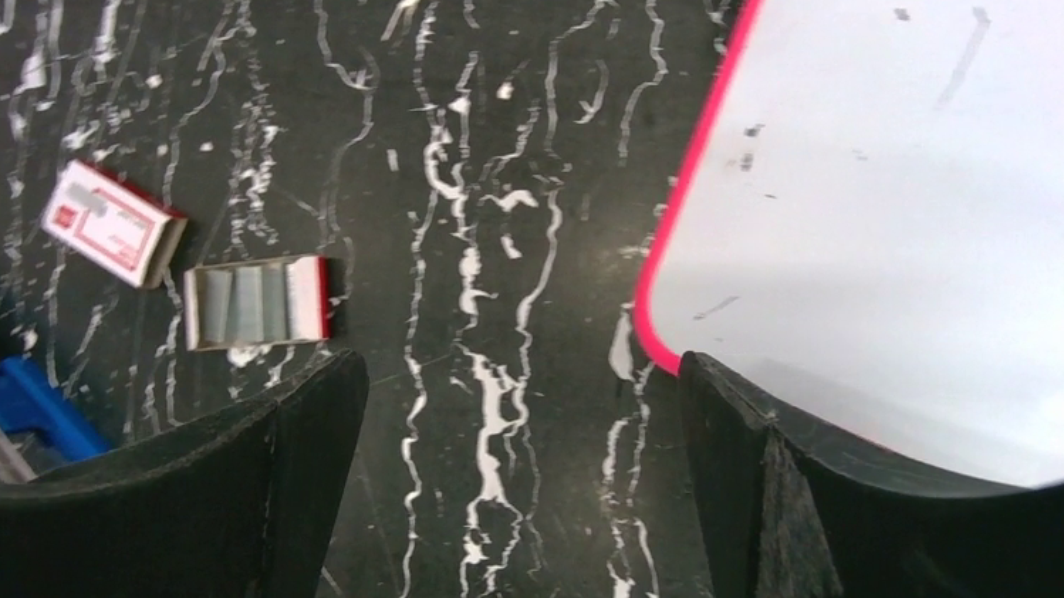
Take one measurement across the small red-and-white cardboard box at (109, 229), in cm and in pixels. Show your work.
Actual span ≈ 4.3 cm
Edge pixels: (92, 260), (134, 187)
Span in the image = √((134 - 92)² + (260 - 187)²) = 84 px
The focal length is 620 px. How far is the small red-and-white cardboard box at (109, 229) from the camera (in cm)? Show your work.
Depth = focal length · actual span / span in the image = 620 · 4.3 / 84 = 31.7 cm
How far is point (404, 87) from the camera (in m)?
0.28
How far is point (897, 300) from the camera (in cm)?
14.2
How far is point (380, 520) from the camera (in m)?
0.28
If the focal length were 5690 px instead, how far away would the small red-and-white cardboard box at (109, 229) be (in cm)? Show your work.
Depth = focal length · actual span / span in the image = 5690 · 4.3 / 84 = 291.3 cm
